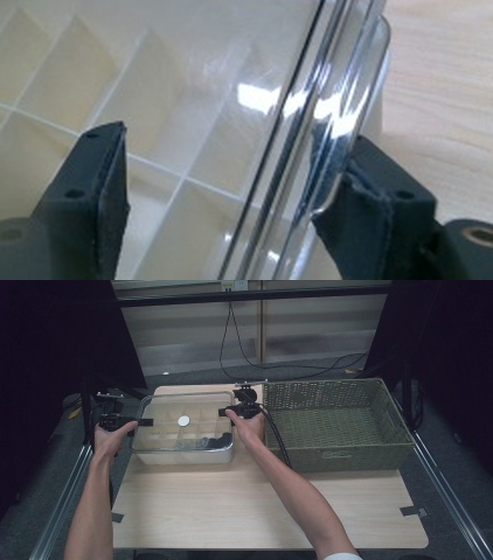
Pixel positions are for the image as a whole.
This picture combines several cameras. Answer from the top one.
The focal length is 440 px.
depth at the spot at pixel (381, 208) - 7.6 cm
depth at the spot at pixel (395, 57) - 21.8 cm
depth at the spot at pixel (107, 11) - 21.1 cm
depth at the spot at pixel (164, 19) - 19.5 cm
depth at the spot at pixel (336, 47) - 9.3 cm
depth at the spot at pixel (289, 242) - 9.5 cm
